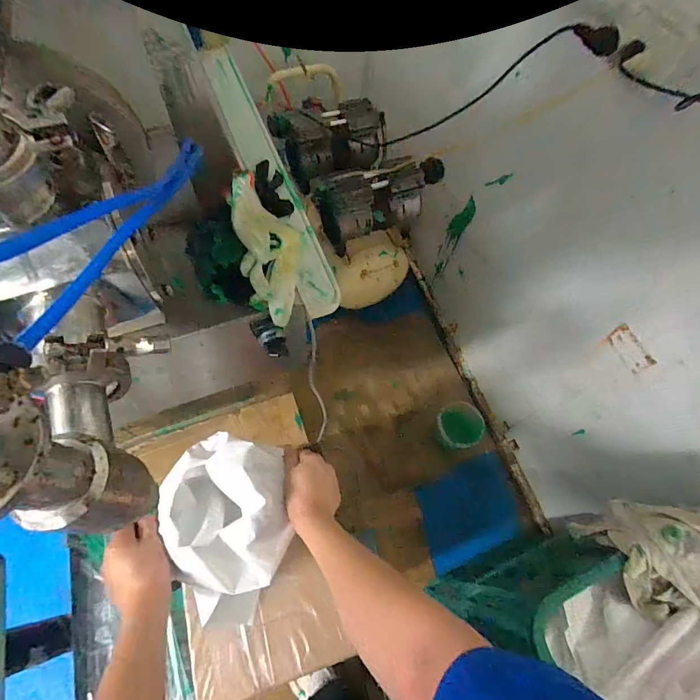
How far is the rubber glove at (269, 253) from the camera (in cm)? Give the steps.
Endpoints: (252, 172), (281, 328)
Physical size ~ 14.7 cm
Apparent size = sqrt((281 - 252)**2 + (328 - 172)**2) = 159 px
Focal length ~ 400 px
Distance from the camera = focal length * physical size / apparent size = 400 * 14.7 / 159 = 37.0 cm
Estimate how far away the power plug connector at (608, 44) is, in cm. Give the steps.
Endpoints: (576, 24), (633, 57)
Physical size ~ 9.4 cm
Apparent size = sqrt((633 - 576)**2 + (57 - 24)**2) = 66 px
Distance from the camera = focal length * physical size / apparent size = 400 * 9.4 / 66 = 57.0 cm
